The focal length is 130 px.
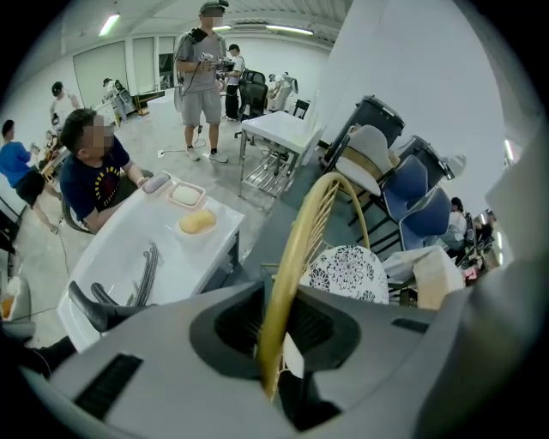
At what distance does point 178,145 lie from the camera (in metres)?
1.410

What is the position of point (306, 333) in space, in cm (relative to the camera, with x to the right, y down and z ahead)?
(2.4, 7.9, 7.1)

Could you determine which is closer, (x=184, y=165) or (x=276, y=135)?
(x=276, y=135)

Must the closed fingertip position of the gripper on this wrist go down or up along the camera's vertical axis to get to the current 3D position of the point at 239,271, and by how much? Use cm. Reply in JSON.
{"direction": "down", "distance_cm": 24.8}

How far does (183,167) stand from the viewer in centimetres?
124.3

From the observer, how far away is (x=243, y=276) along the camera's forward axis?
69.9 centimetres

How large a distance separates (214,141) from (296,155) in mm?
1187

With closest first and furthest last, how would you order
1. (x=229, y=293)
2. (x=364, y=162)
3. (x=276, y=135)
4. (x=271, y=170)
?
1. (x=229, y=293)
2. (x=276, y=135)
3. (x=364, y=162)
4. (x=271, y=170)

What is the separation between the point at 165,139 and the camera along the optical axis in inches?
57.52

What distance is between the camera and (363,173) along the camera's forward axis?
3.110ft

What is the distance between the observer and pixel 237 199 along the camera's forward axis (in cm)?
113.6

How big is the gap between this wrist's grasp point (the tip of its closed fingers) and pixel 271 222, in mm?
815

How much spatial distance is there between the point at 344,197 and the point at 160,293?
1672 millimetres

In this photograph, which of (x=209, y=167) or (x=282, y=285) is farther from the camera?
(x=209, y=167)

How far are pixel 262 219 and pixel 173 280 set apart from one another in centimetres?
81.3

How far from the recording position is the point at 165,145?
138.3 cm

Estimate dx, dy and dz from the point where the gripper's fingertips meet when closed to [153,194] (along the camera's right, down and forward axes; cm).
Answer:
(-41.8, -14.2, 24.0)

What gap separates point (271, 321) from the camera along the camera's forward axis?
70mm

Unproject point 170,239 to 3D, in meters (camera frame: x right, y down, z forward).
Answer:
(-0.298, 0.059, 0.320)

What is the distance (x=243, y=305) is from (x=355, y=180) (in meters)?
1.080

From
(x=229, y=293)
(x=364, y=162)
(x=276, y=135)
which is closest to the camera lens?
(x=229, y=293)

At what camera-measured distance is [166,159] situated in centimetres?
126.6

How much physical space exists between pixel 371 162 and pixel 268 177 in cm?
102.1

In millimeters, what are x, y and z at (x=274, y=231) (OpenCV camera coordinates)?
(15, 79, 892)

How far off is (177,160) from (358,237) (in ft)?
7.150

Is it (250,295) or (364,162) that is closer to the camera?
(250,295)

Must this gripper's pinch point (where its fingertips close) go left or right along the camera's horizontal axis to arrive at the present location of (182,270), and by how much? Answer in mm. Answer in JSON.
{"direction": "left", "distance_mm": 249}
